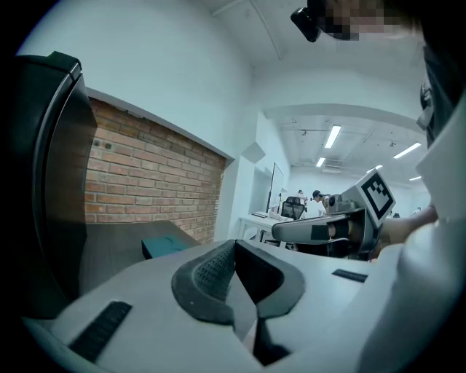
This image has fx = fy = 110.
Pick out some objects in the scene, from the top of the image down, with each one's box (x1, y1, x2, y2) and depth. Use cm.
whiteboard: [267, 163, 284, 211]; 241.5 cm
black office chair: [281, 197, 305, 220]; 240.4 cm
white desk: [239, 214, 286, 248]; 114.0 cm
teal box: [141, 236, 189, 259]; 32.8 cm

